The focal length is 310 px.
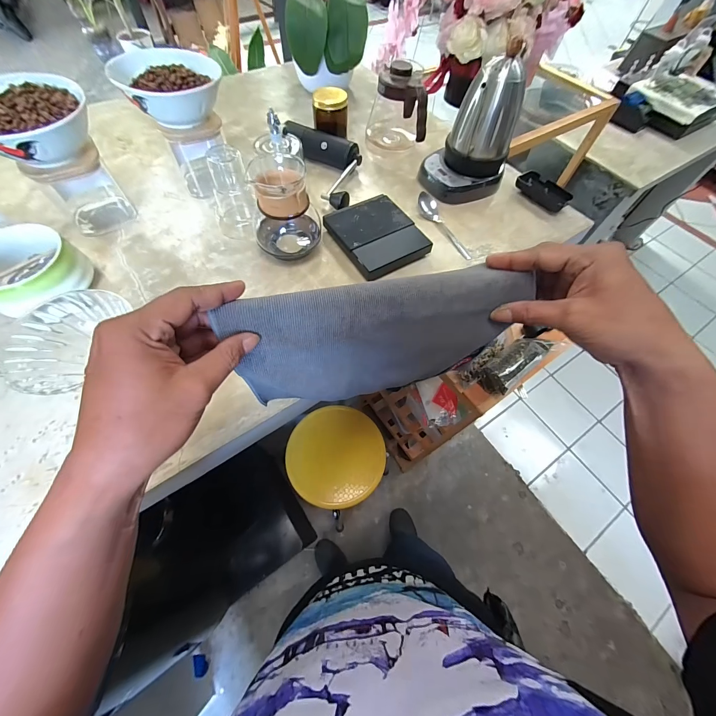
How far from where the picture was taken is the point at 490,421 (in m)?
1.548

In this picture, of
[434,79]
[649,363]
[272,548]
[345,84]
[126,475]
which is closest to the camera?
[126,475]

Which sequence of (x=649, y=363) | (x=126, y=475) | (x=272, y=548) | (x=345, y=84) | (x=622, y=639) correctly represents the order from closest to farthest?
(x=126, y=475)
(x=649, y=363)
(x=345, y=84)
(x=272, y=548)
(x=622, y=639)

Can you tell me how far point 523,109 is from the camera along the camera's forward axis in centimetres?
141.0

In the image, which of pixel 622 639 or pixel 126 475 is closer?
pixel 126 475

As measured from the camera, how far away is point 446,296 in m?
0.277

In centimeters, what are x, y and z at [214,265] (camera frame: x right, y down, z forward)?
(-24.0, -15.5, 51.2)

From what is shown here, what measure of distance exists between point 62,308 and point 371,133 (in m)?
0.689

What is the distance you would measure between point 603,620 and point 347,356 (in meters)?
1.643

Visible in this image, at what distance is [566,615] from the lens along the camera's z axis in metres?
1.183

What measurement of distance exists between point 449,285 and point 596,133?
57.04 inches

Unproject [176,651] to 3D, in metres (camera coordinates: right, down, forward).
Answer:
(-0.377, 0.609, 0.635)

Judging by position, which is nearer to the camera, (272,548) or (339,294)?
(339,294)

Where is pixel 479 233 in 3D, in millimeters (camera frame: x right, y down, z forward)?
(231, -237, 581)

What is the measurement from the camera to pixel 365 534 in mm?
1286

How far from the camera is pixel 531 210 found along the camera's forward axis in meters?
0.613

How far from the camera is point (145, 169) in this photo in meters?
0.639

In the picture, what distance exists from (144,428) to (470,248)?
55.9cm

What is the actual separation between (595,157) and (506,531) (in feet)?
5.234

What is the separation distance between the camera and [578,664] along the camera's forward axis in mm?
1097

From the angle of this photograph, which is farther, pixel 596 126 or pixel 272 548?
pixel 596 126

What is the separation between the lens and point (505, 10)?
79.9 centimetres

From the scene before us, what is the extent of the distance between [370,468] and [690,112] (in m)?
1.918
